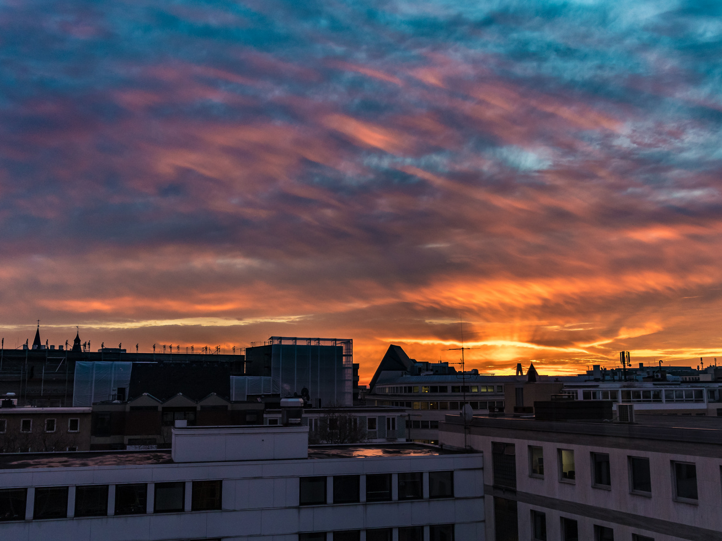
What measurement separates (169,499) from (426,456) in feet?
59.5

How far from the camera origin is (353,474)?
4775cm

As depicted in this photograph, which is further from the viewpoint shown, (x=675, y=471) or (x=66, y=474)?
(x=66, y=474)

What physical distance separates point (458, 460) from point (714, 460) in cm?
2156

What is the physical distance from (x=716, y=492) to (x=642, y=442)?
5084mm

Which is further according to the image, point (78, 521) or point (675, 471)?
point (78, 521)

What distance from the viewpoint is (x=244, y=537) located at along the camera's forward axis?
148ft

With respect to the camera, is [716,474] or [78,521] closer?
[716,474]

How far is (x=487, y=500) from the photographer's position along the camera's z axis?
164 feet

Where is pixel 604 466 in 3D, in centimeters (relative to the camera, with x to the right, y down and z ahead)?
(1426, 1155, 3911)

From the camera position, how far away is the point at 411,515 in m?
48.8

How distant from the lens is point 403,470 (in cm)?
4880

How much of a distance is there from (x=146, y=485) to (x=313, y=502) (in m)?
11.1

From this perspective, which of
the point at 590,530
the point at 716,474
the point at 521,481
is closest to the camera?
the point at 716,474

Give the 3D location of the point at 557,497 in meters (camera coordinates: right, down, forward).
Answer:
(12.43, 14.38, 42.24)

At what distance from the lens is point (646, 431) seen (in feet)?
118

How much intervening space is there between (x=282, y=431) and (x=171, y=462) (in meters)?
7.83

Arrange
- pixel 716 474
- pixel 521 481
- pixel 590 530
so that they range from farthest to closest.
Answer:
pixel 521 481
pixel 590 530
pixel 716 474

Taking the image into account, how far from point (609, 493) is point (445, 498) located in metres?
14.7

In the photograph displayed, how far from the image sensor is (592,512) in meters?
39.2

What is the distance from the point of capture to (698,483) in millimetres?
32442

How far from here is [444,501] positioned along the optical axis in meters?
49.6

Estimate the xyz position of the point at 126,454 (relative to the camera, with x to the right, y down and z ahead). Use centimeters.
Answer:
(-1942, 1531, 5698)
